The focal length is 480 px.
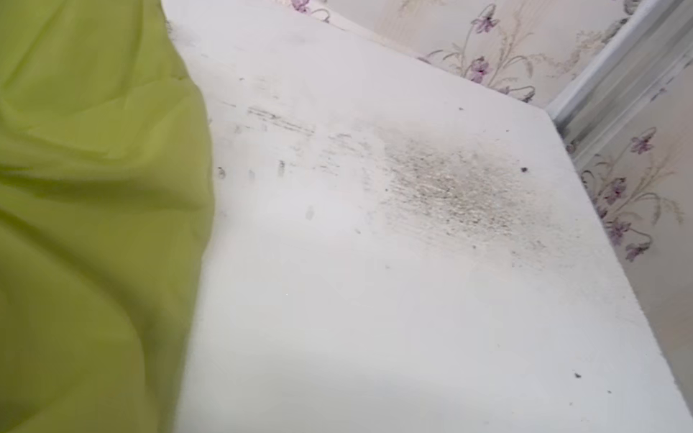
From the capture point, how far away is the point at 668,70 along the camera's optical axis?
49.8 centimetres

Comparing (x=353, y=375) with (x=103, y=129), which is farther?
(x=353, y=375)

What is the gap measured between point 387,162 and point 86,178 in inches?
8.68

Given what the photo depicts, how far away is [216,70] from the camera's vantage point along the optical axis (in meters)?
0.323

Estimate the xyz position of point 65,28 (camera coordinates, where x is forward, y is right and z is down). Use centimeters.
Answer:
(15.3, -9.4, -5.9)

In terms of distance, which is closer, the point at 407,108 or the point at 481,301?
the point at 481,301

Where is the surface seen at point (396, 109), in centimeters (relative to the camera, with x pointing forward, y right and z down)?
(39.1, 3.5, -7.6)

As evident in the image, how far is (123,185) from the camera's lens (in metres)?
0.166

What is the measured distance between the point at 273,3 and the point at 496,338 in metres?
0.306

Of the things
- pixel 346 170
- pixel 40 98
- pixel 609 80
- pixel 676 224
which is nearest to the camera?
pixel 40 98

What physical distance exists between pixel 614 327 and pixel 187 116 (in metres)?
0.293

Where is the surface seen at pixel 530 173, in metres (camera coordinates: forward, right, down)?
(0.418, 0.141, -0.030)

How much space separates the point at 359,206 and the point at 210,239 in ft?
0.330

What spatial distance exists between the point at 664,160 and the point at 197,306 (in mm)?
447

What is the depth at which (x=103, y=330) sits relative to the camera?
14.2 centimetres

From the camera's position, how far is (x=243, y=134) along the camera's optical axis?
0.964ft

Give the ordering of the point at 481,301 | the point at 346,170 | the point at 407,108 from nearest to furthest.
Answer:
the point at 481,301 → the point at 346,170 → the point at 407,108

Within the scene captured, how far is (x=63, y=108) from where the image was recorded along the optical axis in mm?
157

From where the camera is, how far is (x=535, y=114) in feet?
1.631

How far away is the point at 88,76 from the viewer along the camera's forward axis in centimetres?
15.8

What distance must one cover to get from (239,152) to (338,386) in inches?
5.45

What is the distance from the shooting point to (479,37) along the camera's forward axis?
50.5cm
